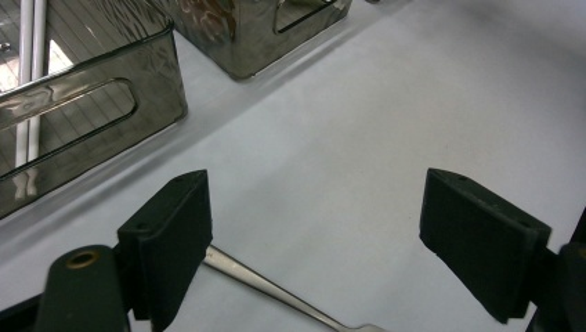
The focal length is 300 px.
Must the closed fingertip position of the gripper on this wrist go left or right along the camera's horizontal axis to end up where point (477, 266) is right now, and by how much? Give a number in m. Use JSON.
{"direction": "right", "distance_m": 0.038}

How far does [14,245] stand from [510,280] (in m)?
0.23

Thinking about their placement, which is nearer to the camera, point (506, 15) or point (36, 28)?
point (36, 28)

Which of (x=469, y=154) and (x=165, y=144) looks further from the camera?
(x=469, y=154)

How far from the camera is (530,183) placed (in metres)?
0.24

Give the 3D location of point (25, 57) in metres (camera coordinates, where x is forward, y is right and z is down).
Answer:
(0.218, -0.196, -0.080)

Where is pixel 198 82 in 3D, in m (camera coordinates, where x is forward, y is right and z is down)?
(0.239, -0.075, -0.067)

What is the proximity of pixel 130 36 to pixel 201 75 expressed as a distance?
58 mm

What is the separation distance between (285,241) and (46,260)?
0.447ft

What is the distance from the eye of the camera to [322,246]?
19.5 cm

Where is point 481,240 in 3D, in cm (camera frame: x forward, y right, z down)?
(7.5, 4.8, 1.9)

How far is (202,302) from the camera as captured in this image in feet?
0.56

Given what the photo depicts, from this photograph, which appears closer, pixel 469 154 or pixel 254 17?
pixel 254 17

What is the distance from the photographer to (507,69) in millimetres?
307

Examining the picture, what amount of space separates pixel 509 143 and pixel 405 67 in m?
0.11

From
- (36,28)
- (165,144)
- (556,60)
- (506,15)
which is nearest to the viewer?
(165,144)

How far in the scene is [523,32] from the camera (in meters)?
0.34

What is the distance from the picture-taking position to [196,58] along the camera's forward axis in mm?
249

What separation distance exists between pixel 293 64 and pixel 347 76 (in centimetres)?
4.9

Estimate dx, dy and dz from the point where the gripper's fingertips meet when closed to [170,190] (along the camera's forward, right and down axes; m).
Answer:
(-0.030, -0.044, -0.001)

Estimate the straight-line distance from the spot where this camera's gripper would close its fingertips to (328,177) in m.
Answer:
0.11

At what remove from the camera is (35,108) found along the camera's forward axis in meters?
0.14

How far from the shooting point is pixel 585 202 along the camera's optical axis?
0.803 feet

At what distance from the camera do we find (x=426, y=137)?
24.9 cm

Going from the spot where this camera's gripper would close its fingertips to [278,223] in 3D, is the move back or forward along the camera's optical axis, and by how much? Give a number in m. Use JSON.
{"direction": "forward", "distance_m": 0.084}

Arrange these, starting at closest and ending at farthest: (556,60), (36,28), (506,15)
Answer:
(36,28) < (556,60) < (506,15)

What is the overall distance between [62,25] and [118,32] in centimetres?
4.2
